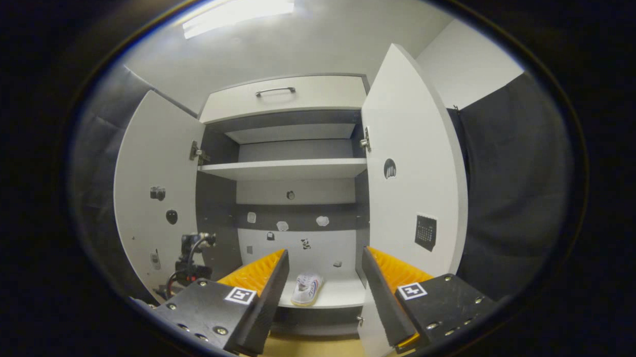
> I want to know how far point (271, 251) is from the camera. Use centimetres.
around 62.7 centimetres
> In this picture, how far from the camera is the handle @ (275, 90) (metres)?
around 0.445 metres
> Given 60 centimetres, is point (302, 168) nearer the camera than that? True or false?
true
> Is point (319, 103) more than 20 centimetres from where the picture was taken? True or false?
true
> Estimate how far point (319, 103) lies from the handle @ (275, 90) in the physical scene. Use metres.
around 0.158 metres
